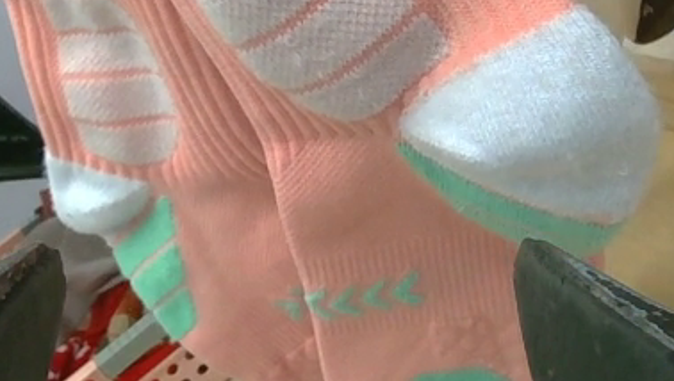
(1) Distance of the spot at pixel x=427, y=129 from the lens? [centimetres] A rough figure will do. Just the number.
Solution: 16
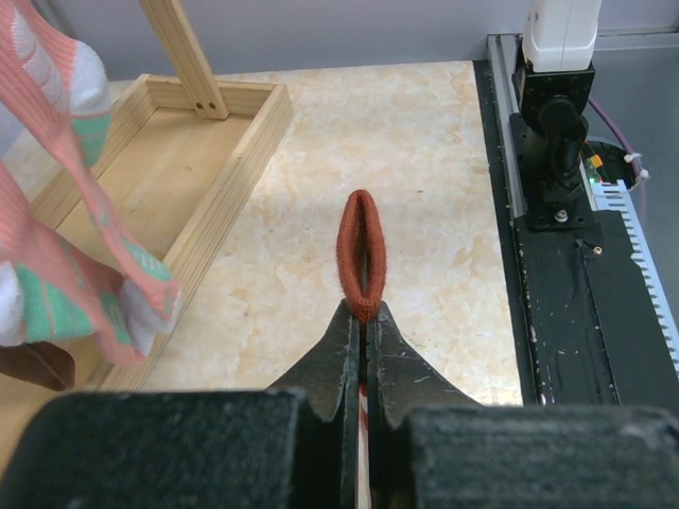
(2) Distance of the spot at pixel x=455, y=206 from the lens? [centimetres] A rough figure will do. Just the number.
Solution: 53
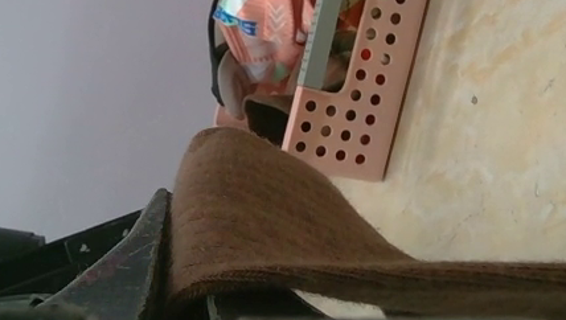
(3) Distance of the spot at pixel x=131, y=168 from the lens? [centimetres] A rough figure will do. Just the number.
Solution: 79
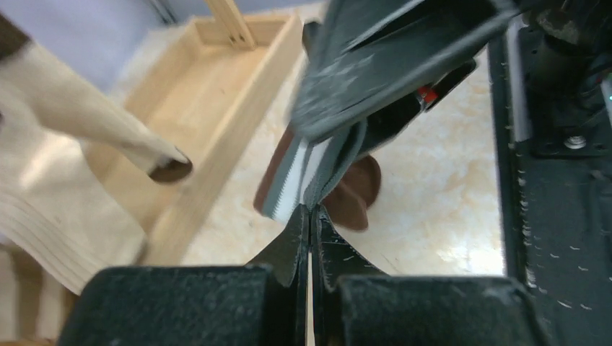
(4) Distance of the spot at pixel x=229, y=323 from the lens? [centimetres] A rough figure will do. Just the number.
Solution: 3
